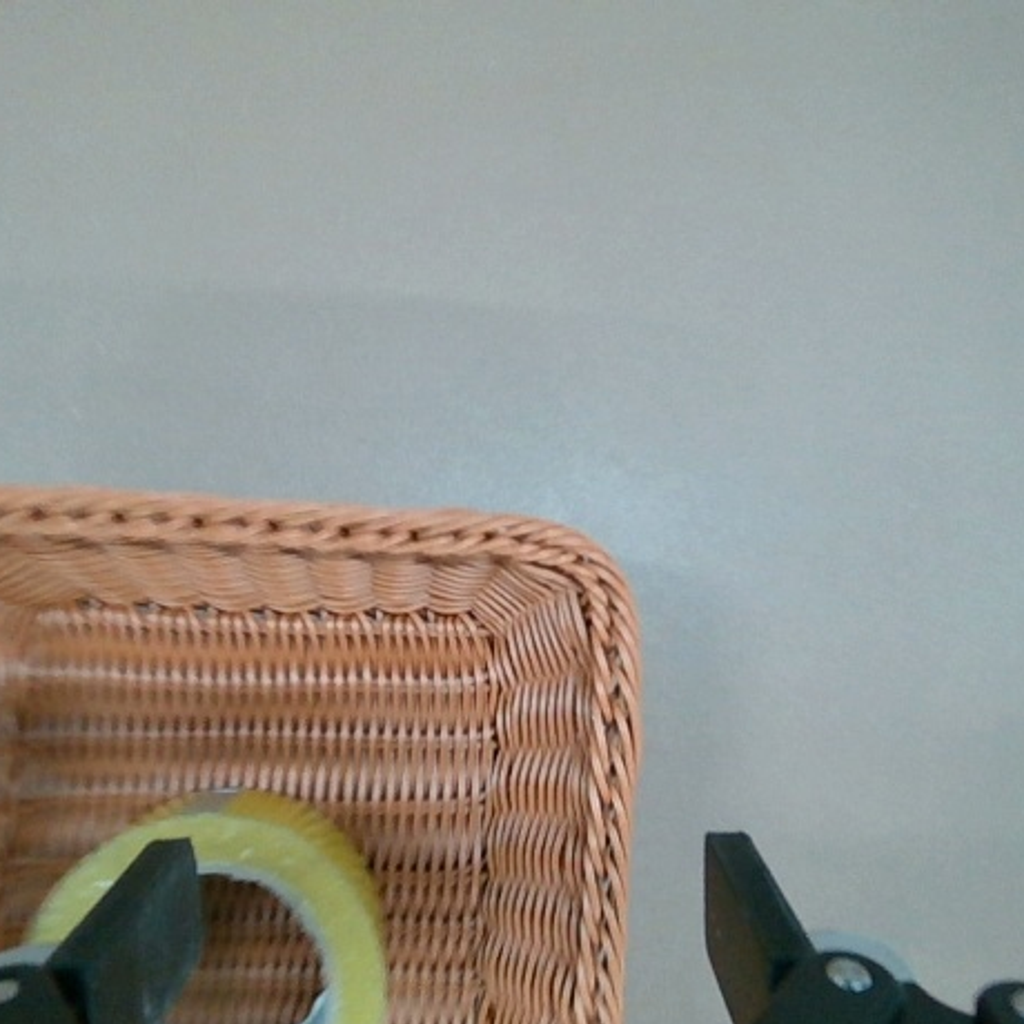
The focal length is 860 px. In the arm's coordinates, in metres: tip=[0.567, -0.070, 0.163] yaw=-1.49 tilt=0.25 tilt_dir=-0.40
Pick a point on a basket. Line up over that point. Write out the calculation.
Basket: at (50, 662)
Spot straight below the gripper: (425, 745)
Error right in the picture ≈ -0.134 m
Error up in the picture ≈ 0.032 m
Picture right, in the arm's axes = (cos(yaw), sin(yaw)) = (cos(-1.49), sin(-1.49)) = (0.081, -0.997)
Picture up, in the arm's axes = (-sin(yaw), cos(yaw)) = (0.997, 0.081)
Move = error right × picture right + error up × picture up = -0.134 × (0.081, -0.997) + 0.032 × (0.997, 0.081) = (0.021, 0.136) m
Goal = tip + move = (0.567, -0.070) + (0.021, 0.136) = (0.588, 0.066) m
Length of the move = √(0.021² + 0.136²) = 0.138 m
Lined up to begin with (within 0.02 m)? 0.138 ≥ 0.02, so no
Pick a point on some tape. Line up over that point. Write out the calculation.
Tape: at (268, 840)
Spot straight below the gripper: (425, 745)
Error right in the picture ≈ -0.051 m
Error up in the picture ≈ -0.023 m
Picture right, in the arm's axes = (cos(yaw), sin(yaw)) = (cos(-1.49), sin(-1.49)) = (0.081, -0.997)
Picture up, in the arm's axes = (-sin(yaw), cos(yaw)) = (0.997, 0.081)
Move = error right × picture right + error up × picture up = -0.051 × (0.081, -0.997) + (-0.023) × (0.997, 0.081) = (-0.027, 0.049) m
Goal = tip + move = (0.567, -0.070) + (-0.027, 0.049) = (0.540, -0.021) m
Length of the move = √((-0.027)² + 0.049²) = 0.056 m
Lined up to begin with (within 0.02 m)? 0.056 ≥ 0.02, so no
